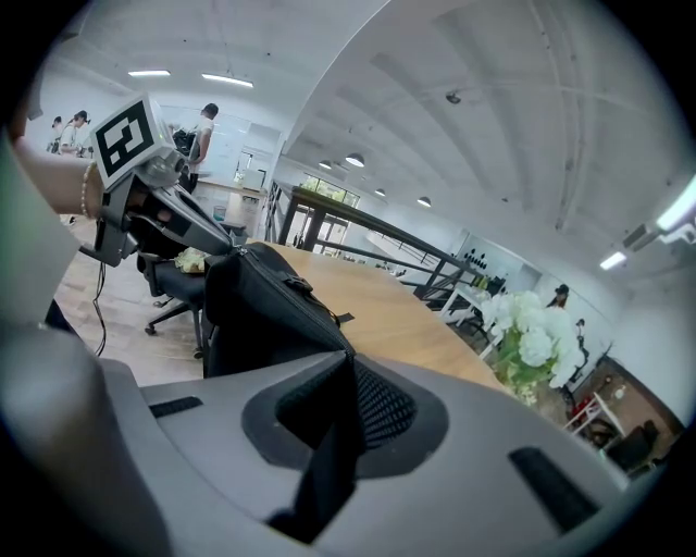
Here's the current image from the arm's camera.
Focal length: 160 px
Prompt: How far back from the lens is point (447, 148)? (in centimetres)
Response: 306.5

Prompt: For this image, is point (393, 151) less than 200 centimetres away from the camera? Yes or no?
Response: No

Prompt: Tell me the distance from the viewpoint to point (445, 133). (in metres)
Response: 2.618

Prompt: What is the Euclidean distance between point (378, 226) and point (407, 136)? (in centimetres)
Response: 411.0

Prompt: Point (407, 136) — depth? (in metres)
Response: 3.274

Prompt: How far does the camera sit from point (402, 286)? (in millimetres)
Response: 843

